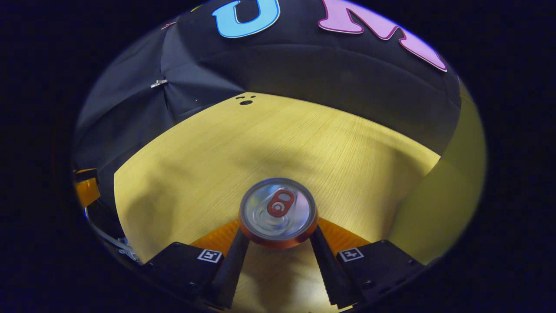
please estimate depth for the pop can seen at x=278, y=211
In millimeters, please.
roughly 89 millimeters
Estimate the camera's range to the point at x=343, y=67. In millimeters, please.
roughly 272 millimeters
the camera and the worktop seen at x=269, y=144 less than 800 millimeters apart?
yep
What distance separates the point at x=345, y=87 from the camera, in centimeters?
roughly 33.1 centimeters
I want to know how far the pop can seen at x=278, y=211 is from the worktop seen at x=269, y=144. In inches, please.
roughly 9.2 inches
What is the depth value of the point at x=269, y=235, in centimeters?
roughly 8.0 centimeters
